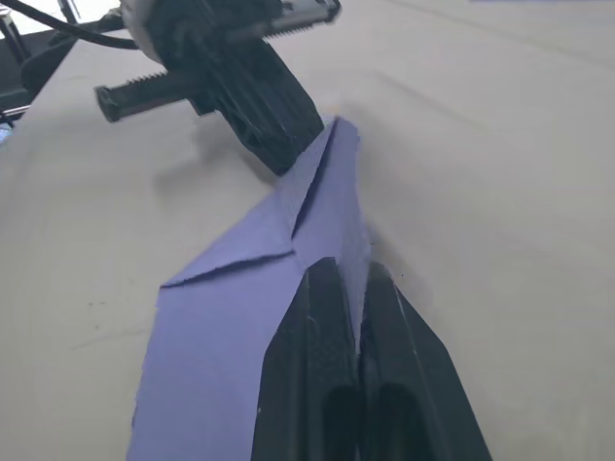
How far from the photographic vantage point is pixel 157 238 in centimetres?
16.3

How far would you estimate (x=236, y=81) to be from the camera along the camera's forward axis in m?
0.163

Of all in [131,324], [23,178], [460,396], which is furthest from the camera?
[23,178]

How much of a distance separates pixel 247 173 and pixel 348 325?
13.8 cm

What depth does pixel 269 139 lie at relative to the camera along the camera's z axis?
0.156 metres

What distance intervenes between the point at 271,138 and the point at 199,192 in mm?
52

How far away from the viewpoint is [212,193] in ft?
0.603

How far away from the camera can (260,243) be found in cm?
13.8

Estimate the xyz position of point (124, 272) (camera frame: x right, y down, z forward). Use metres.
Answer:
(-0.072, 0.017, 0.150)

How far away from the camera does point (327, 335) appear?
0.064 metres

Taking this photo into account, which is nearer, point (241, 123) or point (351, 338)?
point (351, 338)

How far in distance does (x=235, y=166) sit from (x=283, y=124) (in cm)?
5.3

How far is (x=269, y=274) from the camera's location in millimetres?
126

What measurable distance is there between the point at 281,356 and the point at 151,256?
109 millimetres

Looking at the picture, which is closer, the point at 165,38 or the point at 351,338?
the point at 351,338

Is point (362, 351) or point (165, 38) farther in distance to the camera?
point (165, 38)

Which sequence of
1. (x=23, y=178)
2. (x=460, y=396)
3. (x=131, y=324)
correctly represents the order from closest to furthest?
(x=460, y=396)
(x=131, y=324)
(x=23, y=178)

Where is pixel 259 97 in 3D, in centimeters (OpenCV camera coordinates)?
(-2.0, -5.6, 15.9)

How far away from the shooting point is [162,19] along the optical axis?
16.2 cm

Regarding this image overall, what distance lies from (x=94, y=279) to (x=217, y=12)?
118 mm

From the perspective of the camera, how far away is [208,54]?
161 millimetres

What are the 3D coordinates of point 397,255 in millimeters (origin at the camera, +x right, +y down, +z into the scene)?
(32, 9, 136)
